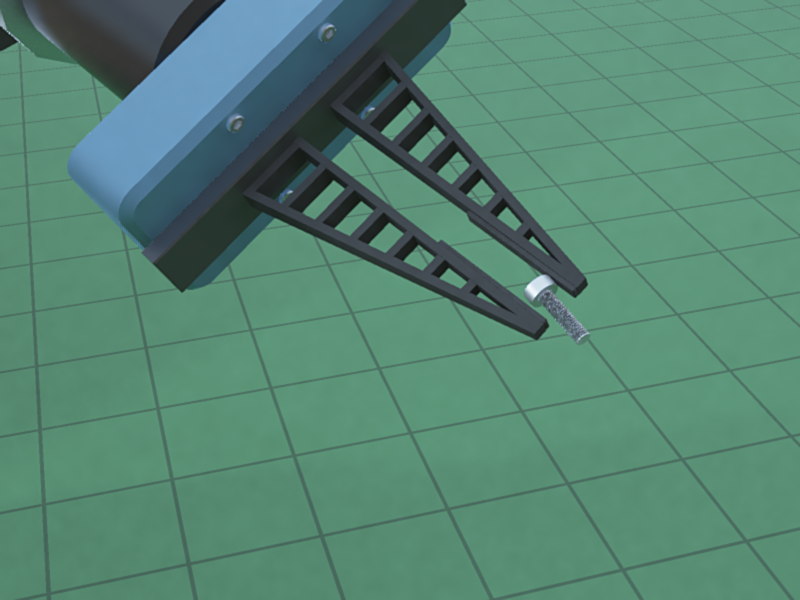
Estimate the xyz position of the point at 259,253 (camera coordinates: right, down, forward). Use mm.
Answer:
(-77, -26, 653)

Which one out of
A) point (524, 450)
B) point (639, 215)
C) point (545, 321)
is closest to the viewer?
point (545, 321)

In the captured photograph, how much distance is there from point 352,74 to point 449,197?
46 mm

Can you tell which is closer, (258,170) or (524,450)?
(258,170)

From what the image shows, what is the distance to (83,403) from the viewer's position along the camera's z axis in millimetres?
537

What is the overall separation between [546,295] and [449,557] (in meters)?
0.195

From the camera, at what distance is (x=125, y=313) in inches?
23.70

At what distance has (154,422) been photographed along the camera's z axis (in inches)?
20.62

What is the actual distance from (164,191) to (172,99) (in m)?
0.024

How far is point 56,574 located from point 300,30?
0.244m

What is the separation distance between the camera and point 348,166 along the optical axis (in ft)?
2.451

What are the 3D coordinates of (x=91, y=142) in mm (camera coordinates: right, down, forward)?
(-80, -41, 307)

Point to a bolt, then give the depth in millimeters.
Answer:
(546, 297), 281 millimeters

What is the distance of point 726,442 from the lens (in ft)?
1.655

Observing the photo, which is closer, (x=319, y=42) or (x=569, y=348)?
(x=319, y=42)

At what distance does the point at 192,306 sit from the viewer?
0.607m

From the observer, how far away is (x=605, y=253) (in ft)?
2.119

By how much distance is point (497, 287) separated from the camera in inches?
11.20
